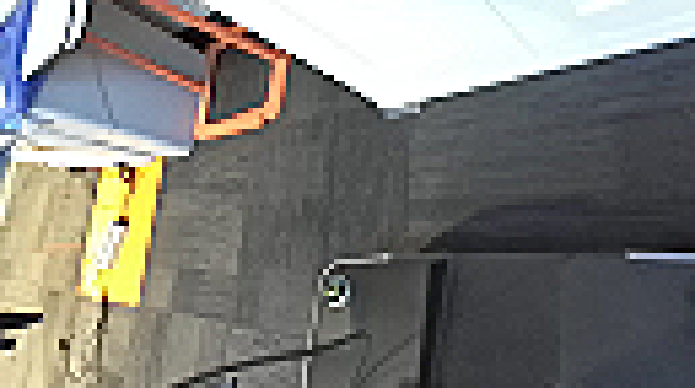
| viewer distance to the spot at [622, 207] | 0.85 meters |
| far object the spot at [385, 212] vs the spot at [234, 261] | the spot at [234, 261] |
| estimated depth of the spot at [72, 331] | 1.98 meters |
